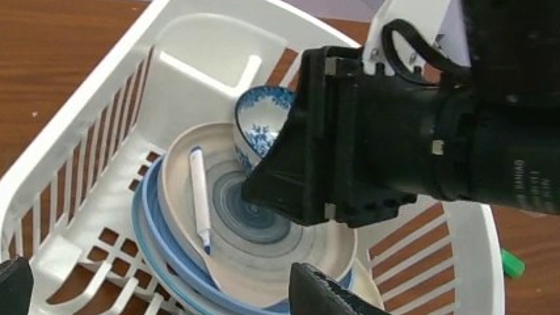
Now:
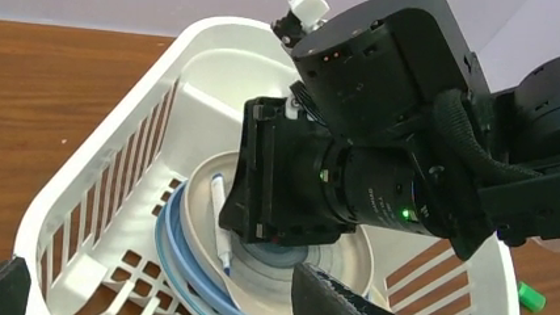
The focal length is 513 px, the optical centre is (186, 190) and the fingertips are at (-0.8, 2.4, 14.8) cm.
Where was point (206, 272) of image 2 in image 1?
[186, 251]
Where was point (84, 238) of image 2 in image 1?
[57, 217]
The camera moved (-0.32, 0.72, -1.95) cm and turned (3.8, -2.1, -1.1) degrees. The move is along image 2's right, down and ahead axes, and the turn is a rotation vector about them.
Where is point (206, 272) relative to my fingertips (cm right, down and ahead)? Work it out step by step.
In image 1: (186, 251)
Lens distortion: small
Without the rotation = (186, 251) rotated by (-3.8, 2.1, 1.1) degrees = (203, 286)
Disparity in y = 286 - 272 = 14 px
Pixels from centre = 286 - 190 = 96 px
Depth = (focal length * move down - pixels from centre * move ahead) / disparity = (513 * 0.72 - 96 * (-1.95)) / 14 = (369.36 - (-187.2)) / 14 = 556.56 / 14 = 39.8 cm
Right of the camera = (x - centre x) * depth / focal length = (206 - 186) * 39.8 / 513 = 1.6 cm
Down from the camera = (y - centre y) * depth / focal length = (272 - 190) * 39.8 / 513 = 6.4 cm
Offset = (right, down, depth) - fingertips = (1.6, 6.4, 39.8) - (-0.8, 2.4, 14.8) = (2.4, 4.0, 25.0) cm
Between the fingers? no
